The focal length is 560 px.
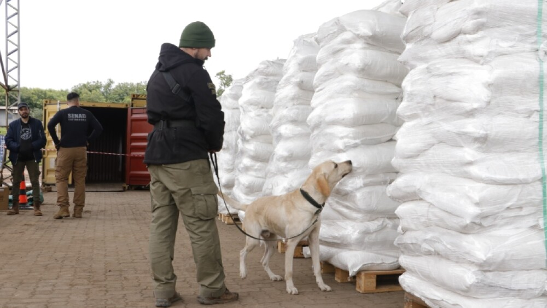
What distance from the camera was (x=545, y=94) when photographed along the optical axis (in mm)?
2992

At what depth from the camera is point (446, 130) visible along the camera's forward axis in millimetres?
3205

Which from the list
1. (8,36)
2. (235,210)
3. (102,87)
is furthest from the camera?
(102,87)

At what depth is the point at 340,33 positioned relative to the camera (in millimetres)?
4613

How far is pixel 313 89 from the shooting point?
224 inches

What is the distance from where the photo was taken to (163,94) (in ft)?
12.5

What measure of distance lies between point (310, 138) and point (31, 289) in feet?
8.38

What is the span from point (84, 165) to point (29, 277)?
4.11 metres

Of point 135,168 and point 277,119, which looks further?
point 135,168

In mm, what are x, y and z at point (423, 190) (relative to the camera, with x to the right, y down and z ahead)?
(898, 216, 3373)

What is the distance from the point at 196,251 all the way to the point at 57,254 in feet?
8.69

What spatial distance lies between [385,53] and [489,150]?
1.70 metres

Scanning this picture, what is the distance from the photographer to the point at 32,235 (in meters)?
7.07

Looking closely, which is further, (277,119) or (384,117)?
(277,119)

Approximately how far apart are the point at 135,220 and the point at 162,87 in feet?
18.3

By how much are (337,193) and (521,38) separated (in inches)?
77.2

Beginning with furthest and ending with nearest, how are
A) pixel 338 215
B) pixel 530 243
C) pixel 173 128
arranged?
pixel 338 215 > pixel 173 128 > pixel 530 243

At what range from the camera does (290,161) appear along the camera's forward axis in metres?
5.78

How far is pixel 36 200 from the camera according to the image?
30.7ft

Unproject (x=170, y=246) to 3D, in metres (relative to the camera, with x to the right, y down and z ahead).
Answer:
(-0.72, 0.64, 3.93)

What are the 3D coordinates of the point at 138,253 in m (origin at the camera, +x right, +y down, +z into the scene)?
(-1.42, 1.04, 5.91)

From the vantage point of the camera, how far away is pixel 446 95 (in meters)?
3.20

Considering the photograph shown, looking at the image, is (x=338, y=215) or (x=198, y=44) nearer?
(x=198, y=44)
